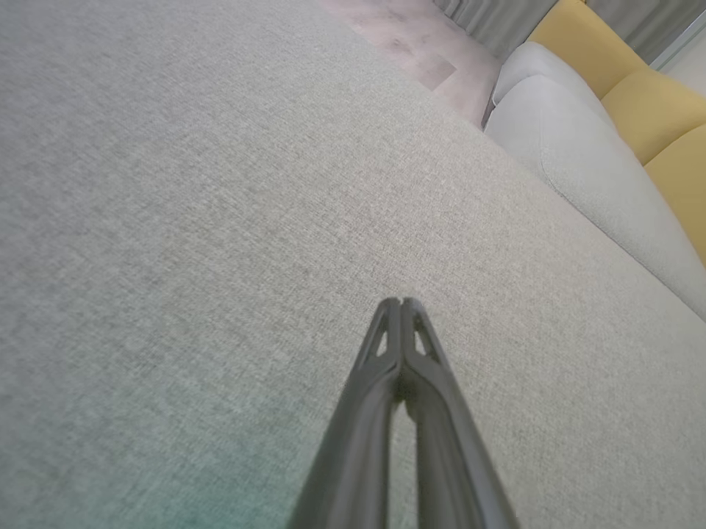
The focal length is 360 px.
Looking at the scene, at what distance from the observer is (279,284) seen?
14.2cm

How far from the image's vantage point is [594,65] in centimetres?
214.8

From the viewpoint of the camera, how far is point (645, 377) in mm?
209

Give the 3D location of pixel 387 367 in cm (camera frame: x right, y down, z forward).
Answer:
(0.7, 2.2, 7.6)

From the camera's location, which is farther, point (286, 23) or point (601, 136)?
point (601, 136)

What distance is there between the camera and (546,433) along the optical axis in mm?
153

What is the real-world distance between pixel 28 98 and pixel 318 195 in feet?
0.370

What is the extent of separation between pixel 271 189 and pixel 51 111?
0.083 metres

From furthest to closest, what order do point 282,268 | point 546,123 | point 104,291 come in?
1. point 546,123
2. point 282,268
3. point 104,291

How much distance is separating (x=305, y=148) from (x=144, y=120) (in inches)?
2.76

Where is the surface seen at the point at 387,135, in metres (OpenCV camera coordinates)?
(0.023, -0.086, 0.243)

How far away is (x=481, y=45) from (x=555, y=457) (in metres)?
3.661

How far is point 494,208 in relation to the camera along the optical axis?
0.251 metres

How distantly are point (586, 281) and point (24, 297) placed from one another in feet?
0.990

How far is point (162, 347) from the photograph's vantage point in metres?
0.116

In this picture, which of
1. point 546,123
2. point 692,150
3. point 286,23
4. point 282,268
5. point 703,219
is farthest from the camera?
point 692,150

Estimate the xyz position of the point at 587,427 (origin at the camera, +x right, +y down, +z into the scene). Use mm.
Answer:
(118, 83, 164)

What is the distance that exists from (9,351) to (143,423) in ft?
0.129

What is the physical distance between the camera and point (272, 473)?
0.358 ft

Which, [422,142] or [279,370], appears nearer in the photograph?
[279,370]

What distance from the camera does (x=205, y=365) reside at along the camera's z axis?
11.8cm

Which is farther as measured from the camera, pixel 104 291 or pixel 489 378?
pixel 489 378

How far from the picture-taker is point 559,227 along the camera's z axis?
29.1cm
